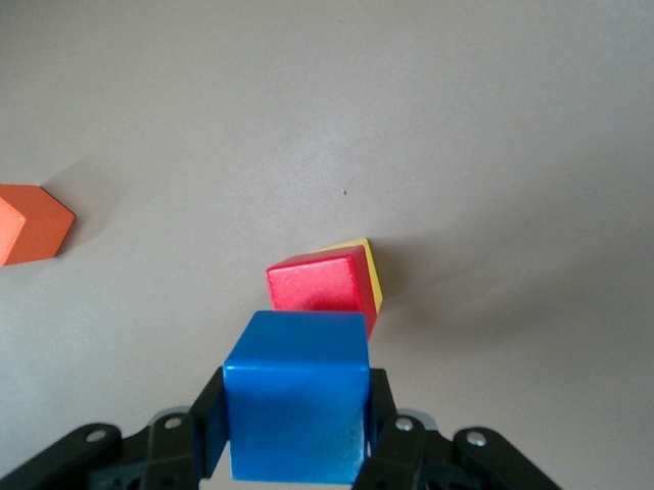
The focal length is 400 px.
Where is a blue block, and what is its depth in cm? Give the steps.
Location: (296, 372)
Edges: (226, 395), (367, 398)
Apparent size = sqrt((367 - 226)^2 + (398 - 395)^2) = 141 px
Physical size ≈ 4.9 cm
Distance = focal length * physical size / apparent size = 400 * 4.9 / 141 = 13.9 cm
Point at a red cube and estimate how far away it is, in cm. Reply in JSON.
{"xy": [328, 280], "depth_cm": 19.4}
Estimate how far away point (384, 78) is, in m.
0.284
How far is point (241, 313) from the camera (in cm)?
33.0
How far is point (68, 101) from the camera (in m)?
0.345
